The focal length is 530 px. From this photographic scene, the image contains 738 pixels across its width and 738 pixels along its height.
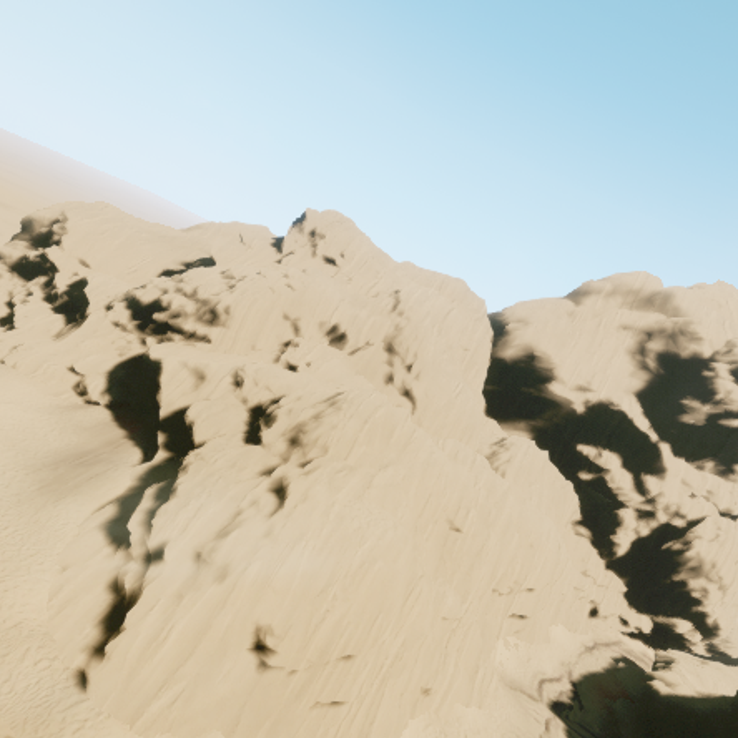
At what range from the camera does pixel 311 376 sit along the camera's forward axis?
45416mm

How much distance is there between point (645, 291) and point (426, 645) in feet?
202

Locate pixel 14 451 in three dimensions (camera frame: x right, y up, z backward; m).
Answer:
(-23.81, -5.59, -35.12)

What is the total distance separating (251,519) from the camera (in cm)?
2809

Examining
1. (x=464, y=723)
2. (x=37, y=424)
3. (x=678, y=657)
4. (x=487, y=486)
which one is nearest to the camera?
(x=464, y=723)

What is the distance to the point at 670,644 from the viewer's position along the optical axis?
201 ft

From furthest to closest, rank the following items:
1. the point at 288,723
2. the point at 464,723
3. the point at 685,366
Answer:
the point at 685,366 → the point at 464,723 → the point at 288,723

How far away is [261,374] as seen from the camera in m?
42.1

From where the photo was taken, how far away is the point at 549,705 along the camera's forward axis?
40486 millimetres

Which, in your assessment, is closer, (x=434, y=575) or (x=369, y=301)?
(x=434, y=575)

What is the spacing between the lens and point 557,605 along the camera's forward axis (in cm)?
5199

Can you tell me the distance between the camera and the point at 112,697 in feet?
69.3

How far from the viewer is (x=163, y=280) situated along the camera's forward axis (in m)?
55.3

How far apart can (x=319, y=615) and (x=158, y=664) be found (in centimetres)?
742

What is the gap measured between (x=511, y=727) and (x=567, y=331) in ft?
160

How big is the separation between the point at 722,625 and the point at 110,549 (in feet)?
207

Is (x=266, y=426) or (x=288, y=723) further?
(x=266, y=426)

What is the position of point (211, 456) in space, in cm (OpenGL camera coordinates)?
(-984, -553, -3286)

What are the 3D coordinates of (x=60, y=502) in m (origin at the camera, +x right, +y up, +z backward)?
(-18.26, -7.98, -30.85)

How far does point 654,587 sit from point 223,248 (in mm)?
62837

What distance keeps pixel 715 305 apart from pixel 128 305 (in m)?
79.7

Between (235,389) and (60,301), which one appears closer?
(235,389)

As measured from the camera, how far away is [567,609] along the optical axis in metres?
54.5
